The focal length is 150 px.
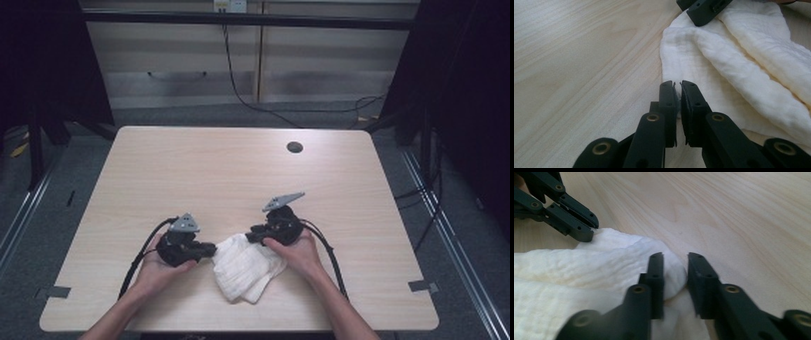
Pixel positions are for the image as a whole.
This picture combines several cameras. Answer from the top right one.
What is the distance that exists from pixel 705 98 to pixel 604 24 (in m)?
0.114

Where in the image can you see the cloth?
(742,70)

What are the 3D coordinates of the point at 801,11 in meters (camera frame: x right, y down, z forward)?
(0.191, -0.100, 0.209)

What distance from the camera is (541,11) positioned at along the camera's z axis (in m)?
0.138

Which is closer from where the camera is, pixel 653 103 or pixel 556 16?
pixel 653 103

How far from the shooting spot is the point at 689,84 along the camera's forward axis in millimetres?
93

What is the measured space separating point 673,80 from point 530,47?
115 mm

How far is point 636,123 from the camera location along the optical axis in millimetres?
105

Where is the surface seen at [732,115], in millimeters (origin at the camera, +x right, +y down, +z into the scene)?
(47, 21, 102)

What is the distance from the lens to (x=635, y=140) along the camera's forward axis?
5.4 cm

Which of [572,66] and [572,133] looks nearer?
[572,133]

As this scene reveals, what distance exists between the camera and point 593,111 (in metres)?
0.104

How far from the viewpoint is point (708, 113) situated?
0.071 m

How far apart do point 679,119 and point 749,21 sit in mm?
147

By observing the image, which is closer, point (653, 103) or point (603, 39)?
point (653, 103)

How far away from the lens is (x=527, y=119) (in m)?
0.095

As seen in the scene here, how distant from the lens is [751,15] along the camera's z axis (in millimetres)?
177

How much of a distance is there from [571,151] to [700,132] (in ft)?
0.253
